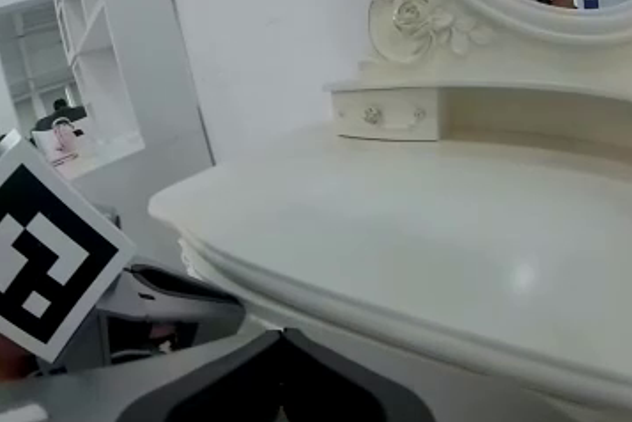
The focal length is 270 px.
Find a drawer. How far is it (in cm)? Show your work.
Pixel: (362, 112)
Opposite edges: (386, 89), (386, 139)
Size in pixels = 139 − 89 = 50 px
Actual size ≈ 7.1 cm
Depth = focal length × actual size / size in pixels = 270 × 7.1 / 50 = 38.3 cm
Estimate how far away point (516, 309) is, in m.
0.11
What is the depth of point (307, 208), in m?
0.25
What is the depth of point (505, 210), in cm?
18.8
